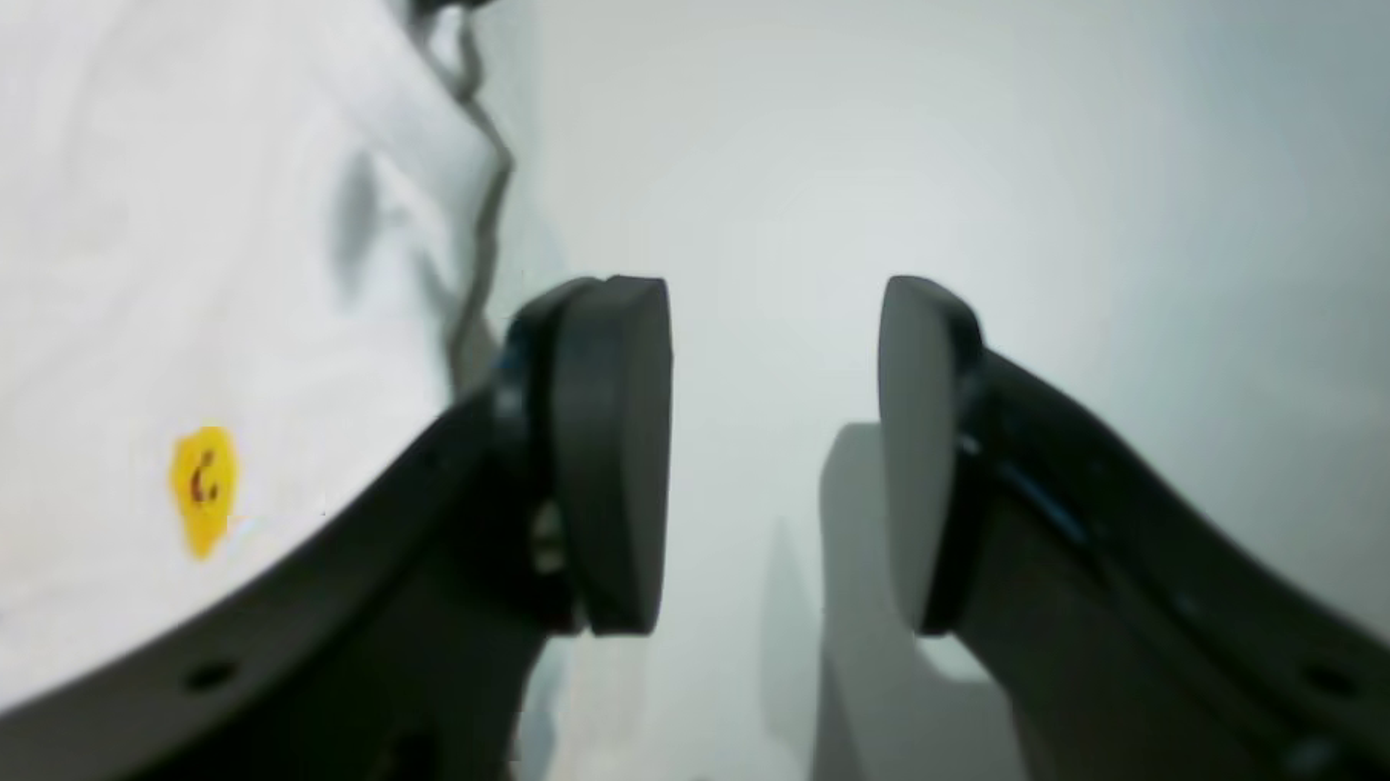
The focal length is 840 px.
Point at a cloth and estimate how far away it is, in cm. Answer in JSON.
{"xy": [164, 148], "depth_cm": 25.4}
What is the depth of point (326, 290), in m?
0.228
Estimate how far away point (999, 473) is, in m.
0.079
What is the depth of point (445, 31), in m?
0.228
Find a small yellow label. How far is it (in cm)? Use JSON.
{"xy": [206, 459], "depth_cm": 24.0}
